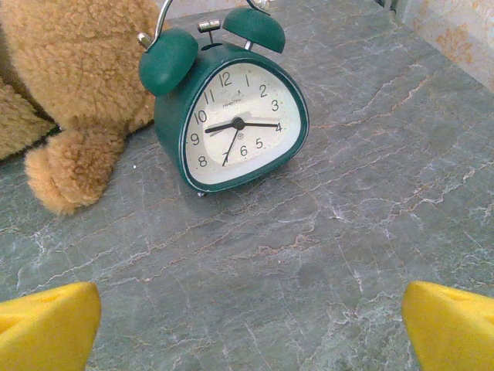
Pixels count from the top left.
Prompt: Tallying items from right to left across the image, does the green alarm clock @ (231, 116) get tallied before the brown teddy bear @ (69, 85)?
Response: yes

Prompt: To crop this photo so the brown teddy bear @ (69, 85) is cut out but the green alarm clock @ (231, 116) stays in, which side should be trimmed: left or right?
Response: left

